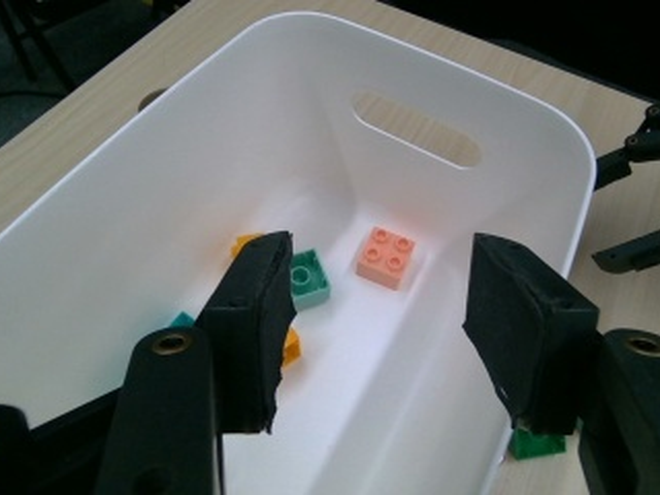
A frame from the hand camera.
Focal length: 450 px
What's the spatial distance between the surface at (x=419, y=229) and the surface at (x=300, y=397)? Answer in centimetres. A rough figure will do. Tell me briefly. Going straight from the surface at (x=419, y=229) to the surface at (x=300, y=397) covers 14 centimetres.
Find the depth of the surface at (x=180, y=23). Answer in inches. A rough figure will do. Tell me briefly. The surface at (x=180, y=23) appears at a camera distance of 18 inches.
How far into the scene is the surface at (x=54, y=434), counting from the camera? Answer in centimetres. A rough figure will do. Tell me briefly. The estimated depth of the surface at (x=54, y=434) from the camera is 6 centimetres.
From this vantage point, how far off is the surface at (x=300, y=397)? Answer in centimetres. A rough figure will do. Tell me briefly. Seen from the camera, the surface at (x=300, y=397) lies at a depth of 28 centimetres.
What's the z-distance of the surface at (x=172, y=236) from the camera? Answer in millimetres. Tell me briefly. In camera coordinates, the surface at (x=172, y=236) has a depth of 255 millimetres.
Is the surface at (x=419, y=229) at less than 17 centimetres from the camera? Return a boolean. false
